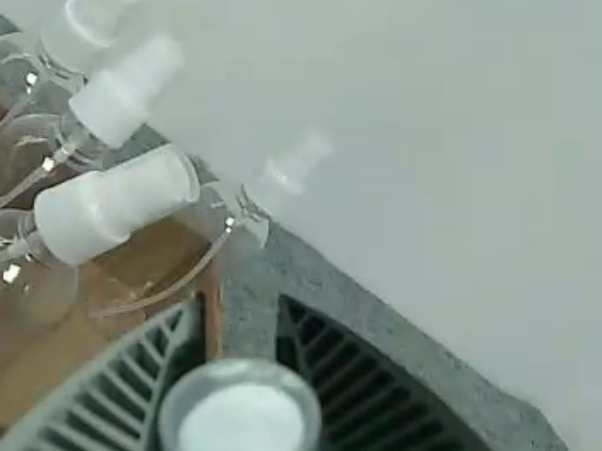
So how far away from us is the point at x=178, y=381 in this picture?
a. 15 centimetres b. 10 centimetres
b
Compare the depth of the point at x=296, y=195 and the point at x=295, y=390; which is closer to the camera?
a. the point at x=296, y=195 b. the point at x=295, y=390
b
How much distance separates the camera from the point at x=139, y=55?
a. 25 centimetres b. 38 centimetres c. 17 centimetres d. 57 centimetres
a
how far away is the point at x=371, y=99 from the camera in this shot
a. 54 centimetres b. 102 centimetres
a
